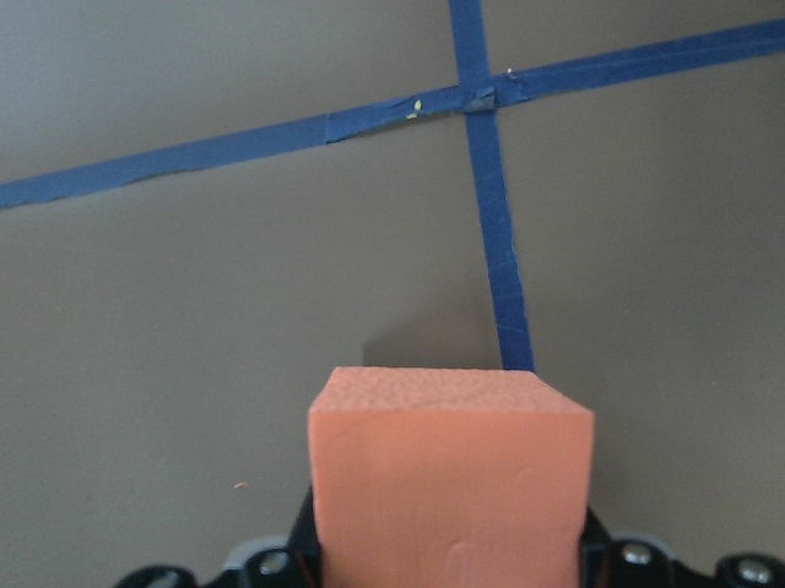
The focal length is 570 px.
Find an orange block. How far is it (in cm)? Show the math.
Pixel: (450, 472)
Opposite edges: (313, 477), (588, 477)
Span in pixels = 588 - 313 = 275 px
Actual span ≈ 5.8 cm
Depth = focal length · actual span / span in pixels = 570 · 5.8 / 275 = 12.0 cm
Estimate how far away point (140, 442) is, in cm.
20.0
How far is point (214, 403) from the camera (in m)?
0.196
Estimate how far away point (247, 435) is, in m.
0.196
